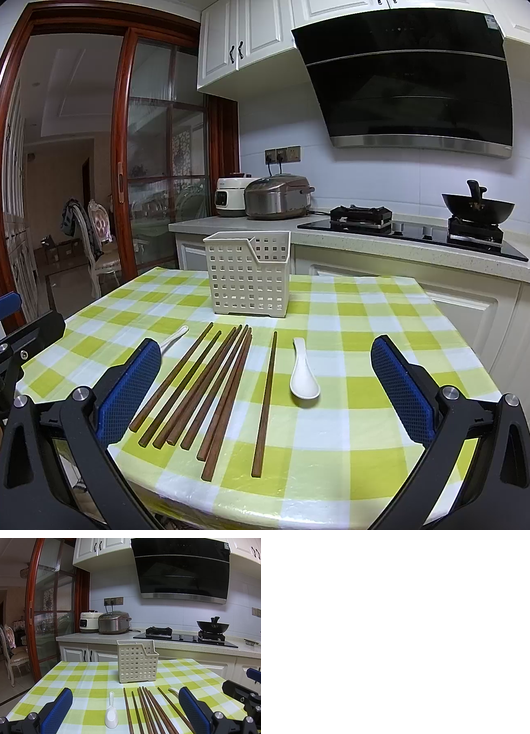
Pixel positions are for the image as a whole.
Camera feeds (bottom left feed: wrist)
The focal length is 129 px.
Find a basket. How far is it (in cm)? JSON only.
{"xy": [137, 665], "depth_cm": 45.5}
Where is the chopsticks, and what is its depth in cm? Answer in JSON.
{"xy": [149, 717], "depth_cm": 28.8}
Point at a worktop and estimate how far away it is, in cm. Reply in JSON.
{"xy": [85, 674], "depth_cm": 54.3}
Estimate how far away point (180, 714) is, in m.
0.287
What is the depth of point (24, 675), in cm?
199.1
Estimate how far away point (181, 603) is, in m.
1.186
